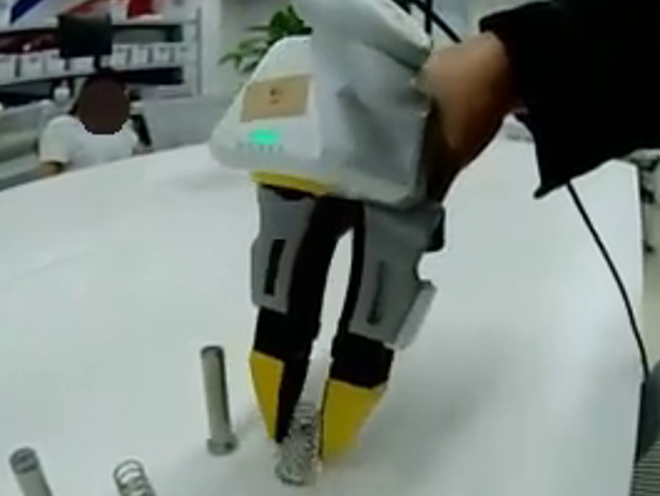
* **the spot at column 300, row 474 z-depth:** 23.5 cm
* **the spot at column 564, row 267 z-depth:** 54.0 cm
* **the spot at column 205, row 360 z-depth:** 23.8 cm
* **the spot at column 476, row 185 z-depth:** 96.3 cm
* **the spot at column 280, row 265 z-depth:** 24.4 cm
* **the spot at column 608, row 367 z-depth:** 33.8 cm
